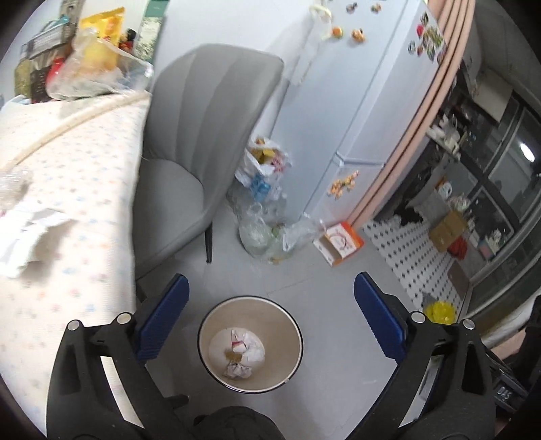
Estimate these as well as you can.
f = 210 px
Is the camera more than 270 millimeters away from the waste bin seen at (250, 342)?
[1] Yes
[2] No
1
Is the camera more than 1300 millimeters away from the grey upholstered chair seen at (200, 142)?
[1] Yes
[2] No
2
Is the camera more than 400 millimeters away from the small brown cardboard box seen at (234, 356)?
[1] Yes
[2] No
1
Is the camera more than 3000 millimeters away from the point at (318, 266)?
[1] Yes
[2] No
2
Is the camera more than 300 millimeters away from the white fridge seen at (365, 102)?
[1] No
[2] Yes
2
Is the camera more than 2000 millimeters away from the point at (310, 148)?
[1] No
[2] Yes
1
